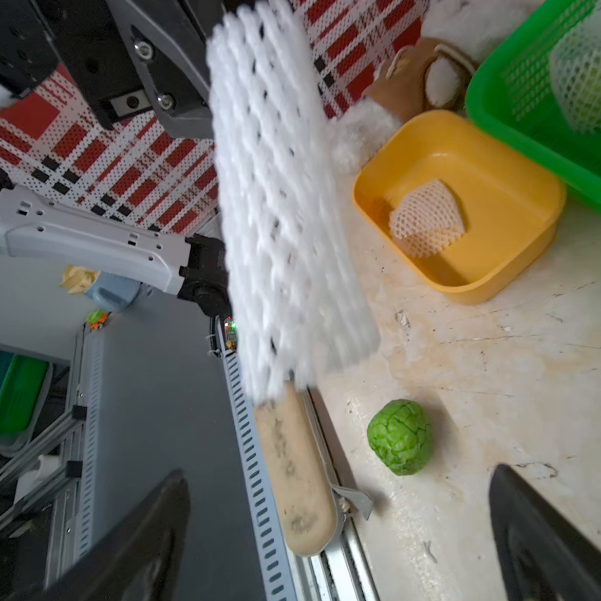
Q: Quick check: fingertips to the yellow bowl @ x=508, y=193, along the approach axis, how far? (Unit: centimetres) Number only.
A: 36.8
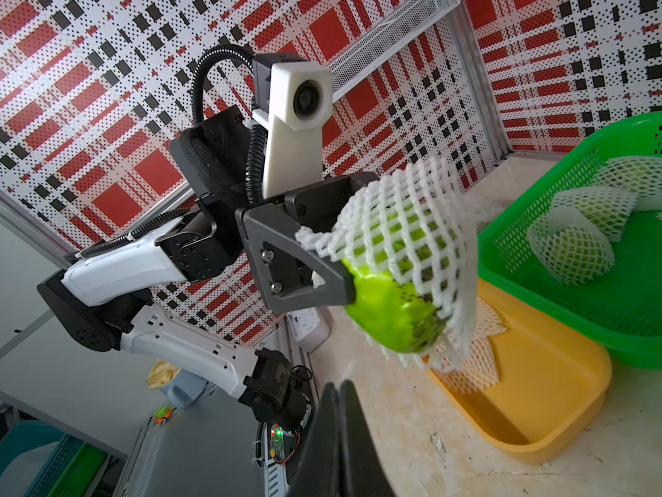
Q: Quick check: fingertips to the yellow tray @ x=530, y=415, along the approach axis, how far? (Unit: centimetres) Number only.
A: 15.7
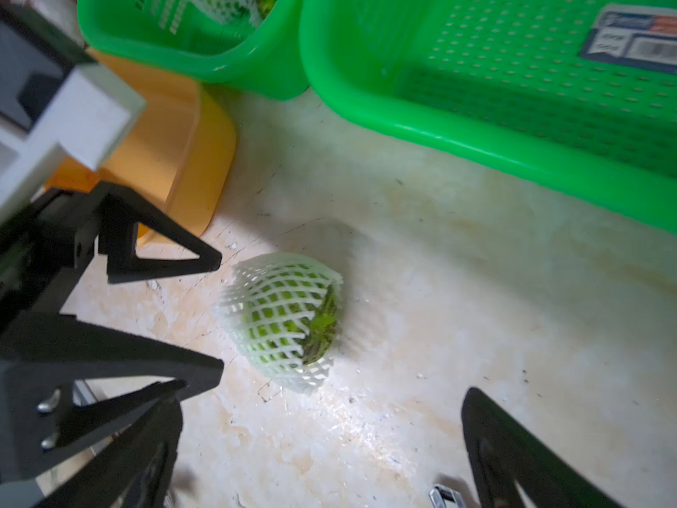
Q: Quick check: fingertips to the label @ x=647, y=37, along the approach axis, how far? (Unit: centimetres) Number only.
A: 15.0
